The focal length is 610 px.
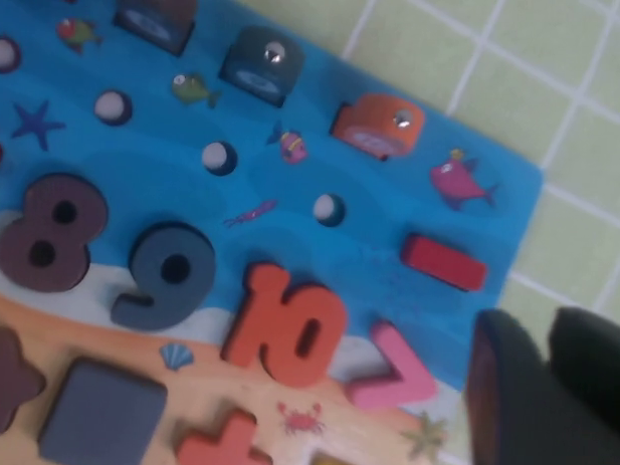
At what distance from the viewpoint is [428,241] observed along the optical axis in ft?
0.77

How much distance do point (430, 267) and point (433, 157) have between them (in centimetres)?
4.4

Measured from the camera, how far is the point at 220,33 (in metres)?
0.22

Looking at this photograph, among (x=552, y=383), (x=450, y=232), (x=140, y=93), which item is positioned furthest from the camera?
(x=450, y=232)

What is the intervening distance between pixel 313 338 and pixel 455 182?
3.36 inches

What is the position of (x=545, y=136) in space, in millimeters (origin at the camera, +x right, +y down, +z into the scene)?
(99, -41, 260)

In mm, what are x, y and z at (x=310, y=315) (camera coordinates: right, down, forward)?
(0, 31, 223)

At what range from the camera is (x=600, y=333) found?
0.327 ft

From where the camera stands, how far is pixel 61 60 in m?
0.20

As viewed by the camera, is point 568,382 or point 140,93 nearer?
point 568,382

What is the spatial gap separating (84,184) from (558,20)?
8.01 inches

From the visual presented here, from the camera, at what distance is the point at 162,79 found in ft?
0.70

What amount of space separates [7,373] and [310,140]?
13.1cm

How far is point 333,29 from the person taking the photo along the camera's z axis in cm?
23.7

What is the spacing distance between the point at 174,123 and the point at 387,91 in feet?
0.27

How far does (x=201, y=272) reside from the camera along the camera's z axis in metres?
0.21

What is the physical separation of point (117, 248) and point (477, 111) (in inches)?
6.00

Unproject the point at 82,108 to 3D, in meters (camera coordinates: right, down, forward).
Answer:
(-0.077, -0.042, 0.207)

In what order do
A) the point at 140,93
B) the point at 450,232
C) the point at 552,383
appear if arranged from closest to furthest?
the point at 552,383 < the point at 140,93 < the point at 450,232

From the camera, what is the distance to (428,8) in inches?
9.72

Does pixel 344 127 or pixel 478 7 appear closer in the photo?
pixel 344 127

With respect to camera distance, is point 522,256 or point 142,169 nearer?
point 142,169

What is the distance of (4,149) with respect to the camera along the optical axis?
201 mm
